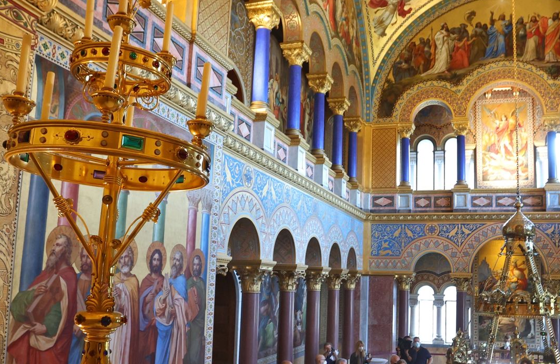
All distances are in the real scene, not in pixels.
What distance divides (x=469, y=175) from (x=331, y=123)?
5239 millimetres

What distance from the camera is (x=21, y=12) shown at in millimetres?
4649

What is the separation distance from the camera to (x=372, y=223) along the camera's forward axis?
696 inches

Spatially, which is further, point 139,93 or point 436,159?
point 436,159

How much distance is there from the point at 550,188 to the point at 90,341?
16.8 meters

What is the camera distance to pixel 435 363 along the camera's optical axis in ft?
57.2

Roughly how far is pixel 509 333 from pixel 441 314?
8866 millimetres

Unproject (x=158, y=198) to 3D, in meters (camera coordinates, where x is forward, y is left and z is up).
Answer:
(2.43, 0.52, -0.08)

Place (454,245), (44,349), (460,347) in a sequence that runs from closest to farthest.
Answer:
(44,349)
(460,347)
(454,245)

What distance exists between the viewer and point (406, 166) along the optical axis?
1781cm

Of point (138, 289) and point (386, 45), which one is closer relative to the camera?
point (138, 289)

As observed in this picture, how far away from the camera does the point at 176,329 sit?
6794 millimetres

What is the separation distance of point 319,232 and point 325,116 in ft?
12.8

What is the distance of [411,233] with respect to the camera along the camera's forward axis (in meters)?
17.2

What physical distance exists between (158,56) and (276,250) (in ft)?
30.6

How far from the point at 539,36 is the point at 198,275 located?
1474 centimetres

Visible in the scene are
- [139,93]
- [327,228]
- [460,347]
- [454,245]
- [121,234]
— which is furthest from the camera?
[454,245]

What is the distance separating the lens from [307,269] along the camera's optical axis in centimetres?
1277

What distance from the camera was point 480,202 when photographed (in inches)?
663

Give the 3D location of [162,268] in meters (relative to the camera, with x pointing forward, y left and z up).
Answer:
(6.58, 1.38, -1.05)

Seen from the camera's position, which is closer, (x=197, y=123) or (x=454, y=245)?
(x=197, y=123)

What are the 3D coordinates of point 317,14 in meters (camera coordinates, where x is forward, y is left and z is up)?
(13.56, -0.98, 4.13)

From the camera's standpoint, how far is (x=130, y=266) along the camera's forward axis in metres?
5.98
